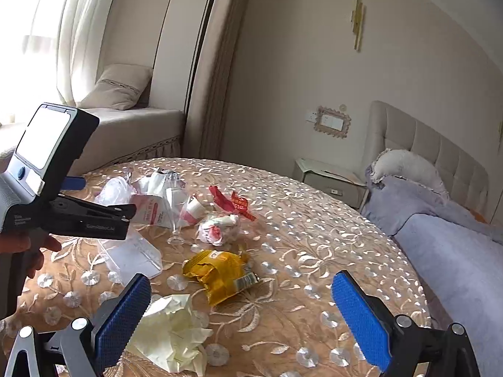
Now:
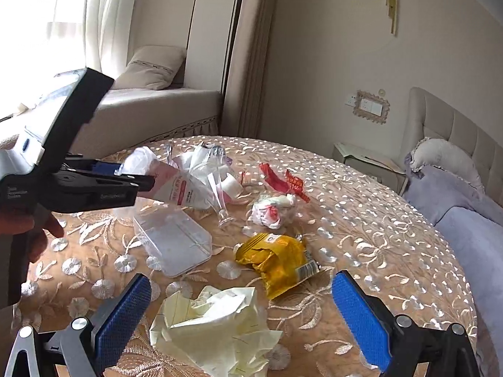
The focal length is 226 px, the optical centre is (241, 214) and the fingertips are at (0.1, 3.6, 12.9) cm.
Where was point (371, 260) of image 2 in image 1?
[313, 270]
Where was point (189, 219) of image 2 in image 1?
[143, 239]
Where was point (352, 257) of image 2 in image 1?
[293, 269]
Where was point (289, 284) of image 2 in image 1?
[228, 294]
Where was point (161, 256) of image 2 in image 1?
[119, 271]
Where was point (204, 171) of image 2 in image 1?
[159, 195]
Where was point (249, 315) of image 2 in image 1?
[185, 316]
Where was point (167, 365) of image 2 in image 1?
[126, 360]
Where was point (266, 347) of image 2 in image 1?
[197, 341]
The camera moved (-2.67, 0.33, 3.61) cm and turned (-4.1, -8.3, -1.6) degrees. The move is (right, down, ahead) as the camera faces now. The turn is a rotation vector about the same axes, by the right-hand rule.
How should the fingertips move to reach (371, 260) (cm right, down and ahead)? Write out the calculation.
Same point in image 1: (313, 270)
Lens distortion: too large to triangulate
Estimated depth ≈ 25.9 cm
Right of the camera ≈ 17.2 cm
Down from the camera ≈ 6.1 cm
Offset = (right, down, depth) - fingertips = (17.2, 6.1, 25.9) - (0.1, 3.6, 12.9) = (17.1, 2.5, 13.0) cm
Between the fingers? no
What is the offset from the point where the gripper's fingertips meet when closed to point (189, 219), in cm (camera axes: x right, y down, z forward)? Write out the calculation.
Same point in image 1: (143, 239)
Lens distortion: small
Without the rotation = (143, 239) rotated by (4.1, 8.3, 1.6) degrees = (180, 220)
Parallax in x = 180 - 189 = -9 px, too small to triangulate
Estimated depth ≈ 26.9 cm
Right of the camera ≈ -6.3 cm
Down from the camera ≈ 0.7 cm
Offset = (right, down, depth) - fingertips = (-6.3, 0.7, 26.9) - (0.1, 3.6, 12.9) = (-6.4, -2.9, 14.0) cm
Between the fingers? no
